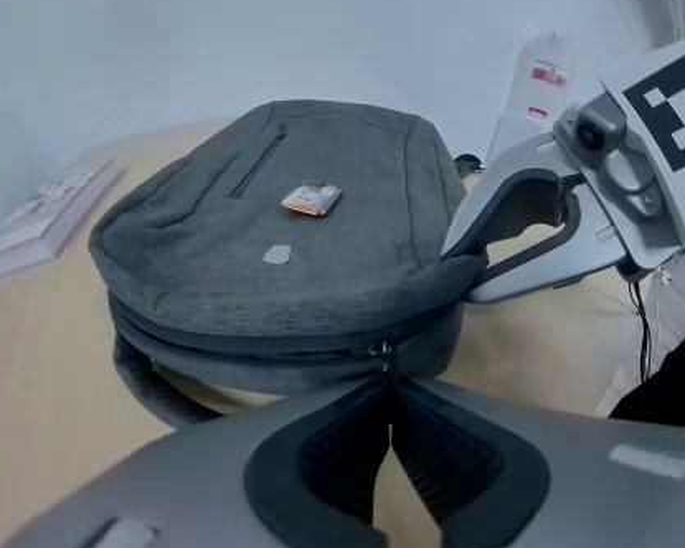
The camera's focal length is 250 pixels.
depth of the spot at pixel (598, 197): 9 centimetres
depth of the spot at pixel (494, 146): 113 centimetres
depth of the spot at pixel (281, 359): 12 centimetres
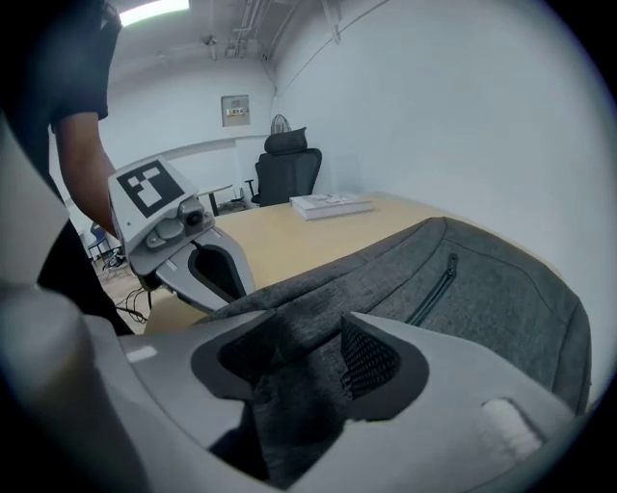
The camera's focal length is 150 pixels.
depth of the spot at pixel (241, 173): 223 centimetres
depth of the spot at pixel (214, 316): 11 centimetres
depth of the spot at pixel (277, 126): 116 centimetres
